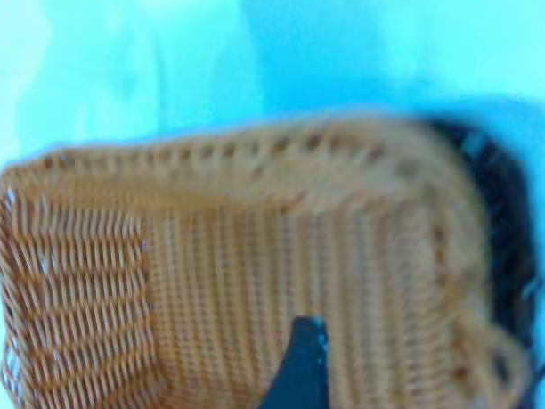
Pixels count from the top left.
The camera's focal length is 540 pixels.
Which of the point at [137, 380] and the point at [305, 231] is at the front, depth-wise? The point at [305, 231].
What is the Euclidean distance between the point at [129, 241] and the point at [305, 231]? Approx. 142mm.
please estimate depth for the point at [171, 226] Approx. 390mm.
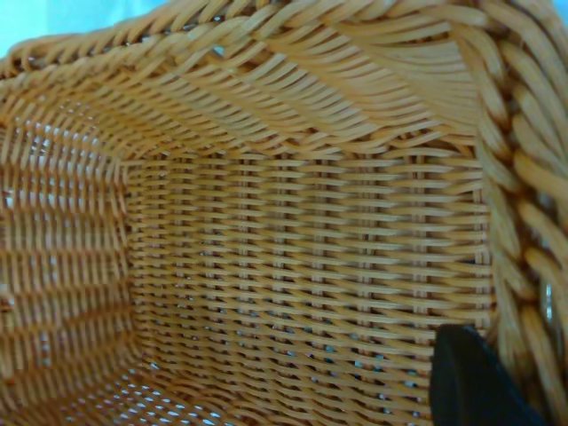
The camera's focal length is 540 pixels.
Which of the point at [151, 308] and the point at [364, 176] is at the front, depth-wise? The point at [364, 176].
What is the Euclidean distance between the point at [130, 387] and the point at [364, 176]? Approx. 176mm.
please estimate depth for the point at [130, 387] Approx. 302mm.
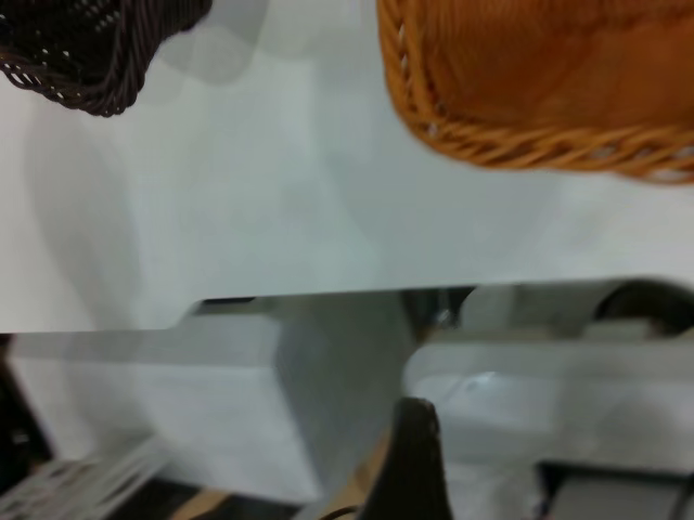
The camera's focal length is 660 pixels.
Which of the point at [526, 223] and the point at [355, 234] is at the front, depth-wise? The point at [526, 223].
What is the Euclidean distance between the point at [355, 234] and the point at [625, 164]? Approx. 202mm.
please estimate depth for the point at [514, 132] Approx. 221mm.
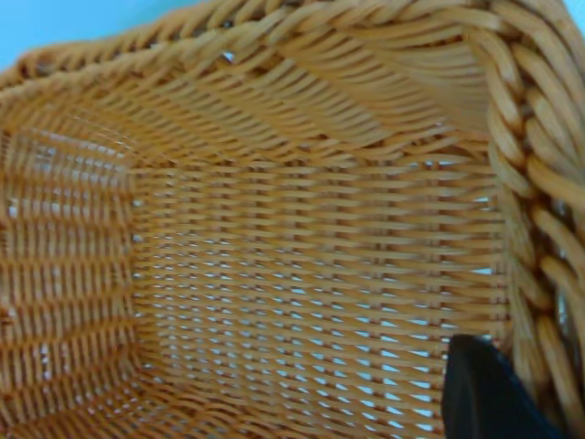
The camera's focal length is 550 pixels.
What is the Euclidean distance between the point at [337, 352] and the point at [449, 189]? Approx. 84mm.
please estimate depth for the point at [443, 317] Approx. 219mm.
